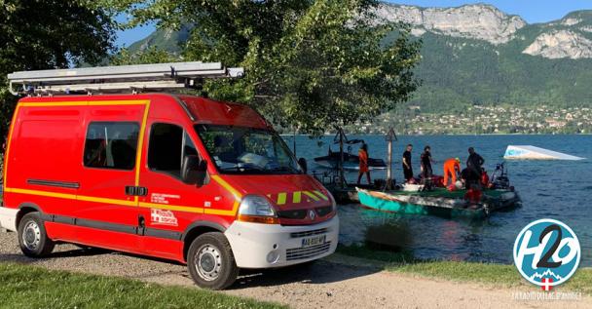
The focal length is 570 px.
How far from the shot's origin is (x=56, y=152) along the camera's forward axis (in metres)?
9.90

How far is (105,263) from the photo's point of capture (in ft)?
31.6

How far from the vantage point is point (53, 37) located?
16.5 metres

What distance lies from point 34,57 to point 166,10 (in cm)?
561

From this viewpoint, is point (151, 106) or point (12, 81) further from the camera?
point (12, 81)

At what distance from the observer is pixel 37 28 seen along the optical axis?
15914 mm

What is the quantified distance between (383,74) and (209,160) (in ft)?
26.7

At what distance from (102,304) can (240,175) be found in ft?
8.18

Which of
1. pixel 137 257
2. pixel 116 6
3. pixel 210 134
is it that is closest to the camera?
pixel 210 134

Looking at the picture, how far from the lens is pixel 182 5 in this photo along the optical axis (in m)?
13.7

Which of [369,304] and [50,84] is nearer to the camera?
[369,304]

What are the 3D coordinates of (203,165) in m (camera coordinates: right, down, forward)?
(-1.30, 0.15, 7.91)

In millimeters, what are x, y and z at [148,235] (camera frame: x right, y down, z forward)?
(-2230, 1222, 8578)

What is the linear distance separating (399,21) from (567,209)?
63.7ft

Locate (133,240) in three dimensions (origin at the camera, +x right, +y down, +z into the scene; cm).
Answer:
(-250, 132, 874)

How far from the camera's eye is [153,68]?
9.17m

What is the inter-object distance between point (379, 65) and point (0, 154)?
45.8ft

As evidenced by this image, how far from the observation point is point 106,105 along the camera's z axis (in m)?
9.38

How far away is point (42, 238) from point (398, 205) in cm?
1708

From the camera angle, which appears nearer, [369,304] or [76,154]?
[369,304]

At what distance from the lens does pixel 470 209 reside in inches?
893

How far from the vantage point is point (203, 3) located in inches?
519

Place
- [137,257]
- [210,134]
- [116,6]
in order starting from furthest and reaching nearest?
[116,6], [137,257], [210,134]
